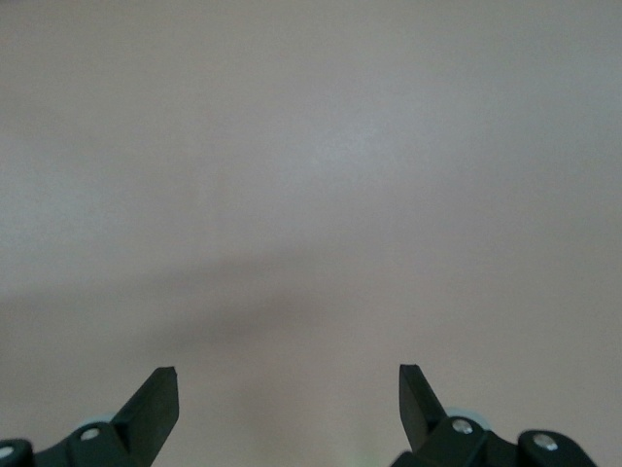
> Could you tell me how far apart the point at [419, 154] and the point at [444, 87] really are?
The distance is about 11.2 cm.
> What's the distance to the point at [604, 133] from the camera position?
The camera is 60.9 cm from the point at [604, 133].
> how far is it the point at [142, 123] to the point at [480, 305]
Around 63.9 cm.
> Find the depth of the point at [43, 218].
Approximately 61.9 cm.
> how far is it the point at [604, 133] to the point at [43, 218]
Just about 93.4 cm.
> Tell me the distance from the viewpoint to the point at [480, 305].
Maybe 64.2 cm.
